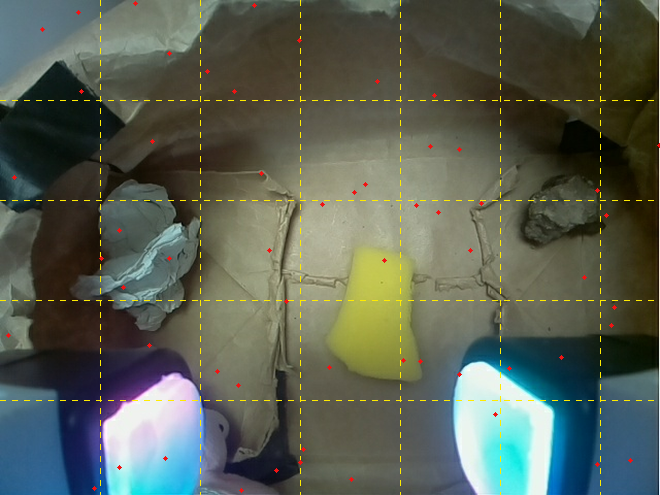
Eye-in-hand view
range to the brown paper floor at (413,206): 17.6 centimeters
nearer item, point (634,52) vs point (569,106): point (634,52)
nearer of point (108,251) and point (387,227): point (108,251)
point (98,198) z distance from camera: 15.5 centimeters
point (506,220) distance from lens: 17.1 centimeters
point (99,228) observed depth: 15.0 centimeters
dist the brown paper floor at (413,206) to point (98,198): 15.4 centimeters
